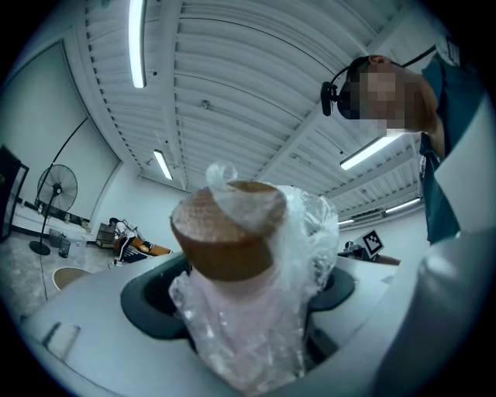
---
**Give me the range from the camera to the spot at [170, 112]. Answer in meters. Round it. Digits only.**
1.4

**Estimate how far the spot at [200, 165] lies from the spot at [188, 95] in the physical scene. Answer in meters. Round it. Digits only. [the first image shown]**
1.7

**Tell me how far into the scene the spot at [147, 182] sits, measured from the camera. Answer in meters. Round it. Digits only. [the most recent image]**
3.6

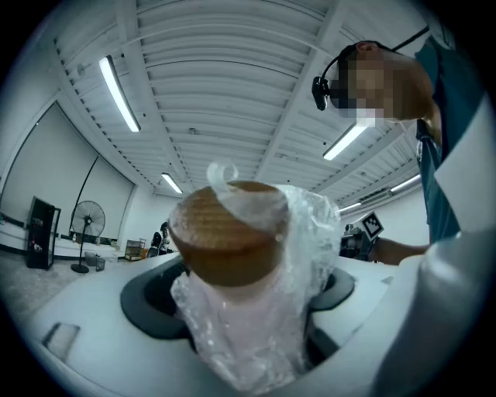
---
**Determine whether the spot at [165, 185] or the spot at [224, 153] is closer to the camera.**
spot at [224, 153]

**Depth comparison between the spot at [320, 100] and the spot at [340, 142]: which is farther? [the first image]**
spot at [340, 142]

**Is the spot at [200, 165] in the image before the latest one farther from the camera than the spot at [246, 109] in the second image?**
yes

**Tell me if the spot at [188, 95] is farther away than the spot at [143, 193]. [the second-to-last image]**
no

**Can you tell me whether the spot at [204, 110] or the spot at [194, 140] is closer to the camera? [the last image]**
spot at [204, 110]

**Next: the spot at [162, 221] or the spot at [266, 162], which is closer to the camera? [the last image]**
spot at [266, 162]

